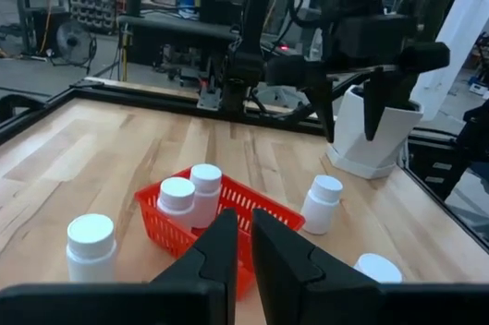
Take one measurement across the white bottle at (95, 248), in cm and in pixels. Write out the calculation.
Actual span: about 3.7 cm
Opposite edges: (67, 248), (116, 248)
Span in pixels = 116 - 67 = 49 px
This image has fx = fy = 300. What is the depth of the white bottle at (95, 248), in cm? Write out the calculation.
Distance from the camera = focal length * actual span / span in pixels = 300 * 3.7 / 49 = 22.7 cm
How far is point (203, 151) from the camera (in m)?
0.546
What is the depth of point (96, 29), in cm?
413.6
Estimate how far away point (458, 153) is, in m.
0.716
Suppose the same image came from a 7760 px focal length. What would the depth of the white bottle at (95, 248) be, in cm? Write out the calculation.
Distance from the camera = focal length * actual span / span in pixels = 7760 * 3.7 / 49 = 586.0 cm
